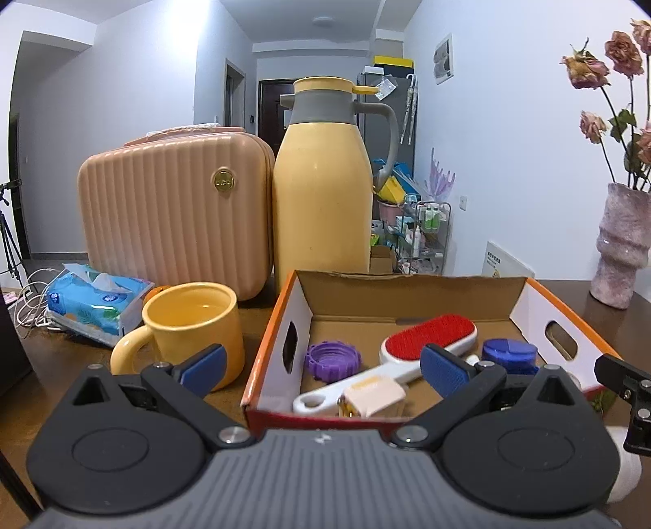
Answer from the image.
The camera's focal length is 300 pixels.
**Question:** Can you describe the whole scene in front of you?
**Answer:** I'm looking over a dark wooden table in a white-walled home, with my gripper at the bottom of the view. On the table are an open box holding a few small items, a yellow mug, a tall yellow jug, a ribbed pinkish case and a vase of flowers. Behind the table are a doorway and a cluttered storage area.

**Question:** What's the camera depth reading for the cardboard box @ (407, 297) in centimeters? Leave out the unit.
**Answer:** 37.5

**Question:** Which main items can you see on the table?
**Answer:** Case, jug, mug, tissue pack, open box, vase

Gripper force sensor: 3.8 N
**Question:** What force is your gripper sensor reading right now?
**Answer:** 3.8 N

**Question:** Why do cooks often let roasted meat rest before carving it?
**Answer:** Resting helps the meat keep more of its juices when it's cut.

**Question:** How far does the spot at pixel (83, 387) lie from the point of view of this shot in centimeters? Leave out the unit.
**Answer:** 6.7

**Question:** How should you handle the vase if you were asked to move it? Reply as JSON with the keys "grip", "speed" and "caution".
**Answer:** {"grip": "gently around the narrow part of the body", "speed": "slow", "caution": "keep it upright so the flowers don't tip it over"}

